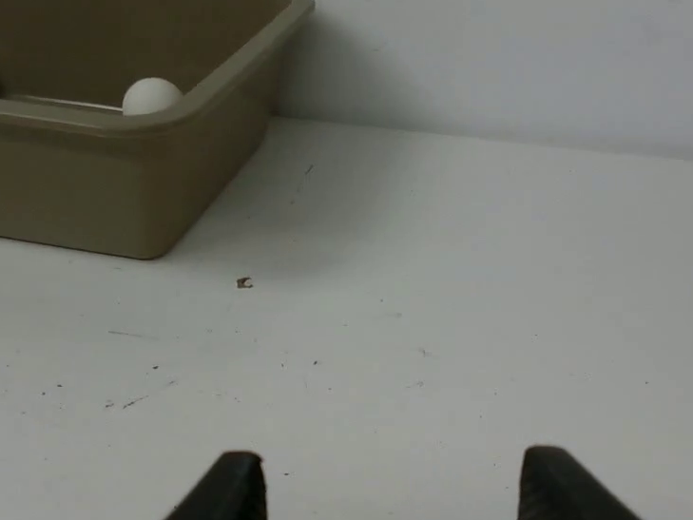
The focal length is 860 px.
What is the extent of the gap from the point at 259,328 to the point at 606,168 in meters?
0.268

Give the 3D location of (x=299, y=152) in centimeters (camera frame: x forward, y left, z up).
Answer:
(57.0, 3.1, 7.1)

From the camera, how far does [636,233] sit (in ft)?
1.585

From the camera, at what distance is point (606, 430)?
34.7 centimetres

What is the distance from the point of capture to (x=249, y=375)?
1.236ft

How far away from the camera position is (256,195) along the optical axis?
51.9cm

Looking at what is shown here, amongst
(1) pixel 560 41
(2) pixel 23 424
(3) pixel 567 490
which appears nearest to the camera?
(3) pixel 567 490

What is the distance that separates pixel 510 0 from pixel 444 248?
0.181m

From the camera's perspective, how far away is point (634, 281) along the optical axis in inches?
17.36

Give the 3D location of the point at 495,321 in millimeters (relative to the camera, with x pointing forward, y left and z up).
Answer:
(411, -72, -30)

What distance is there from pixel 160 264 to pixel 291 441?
15.1cm

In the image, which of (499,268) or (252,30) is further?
(252,30)

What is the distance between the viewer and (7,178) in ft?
1.406

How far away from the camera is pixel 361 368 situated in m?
0.381

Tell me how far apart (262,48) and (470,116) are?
186 millimetres

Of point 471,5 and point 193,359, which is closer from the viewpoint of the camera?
point 193,359

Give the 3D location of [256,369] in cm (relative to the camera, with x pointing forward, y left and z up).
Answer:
(38.1, 4.0, -4.8)

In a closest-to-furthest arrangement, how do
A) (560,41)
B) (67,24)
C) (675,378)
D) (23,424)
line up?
1. (23,424)
2. (675,378)
3. (560,41)
4. (67,24)

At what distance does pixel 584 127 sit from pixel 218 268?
0.907 ft

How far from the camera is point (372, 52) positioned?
586 mm

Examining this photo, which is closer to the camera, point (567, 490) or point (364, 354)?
point (567, 490)

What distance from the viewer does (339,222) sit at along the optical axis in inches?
19.29

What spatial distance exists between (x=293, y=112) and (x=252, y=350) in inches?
10.86
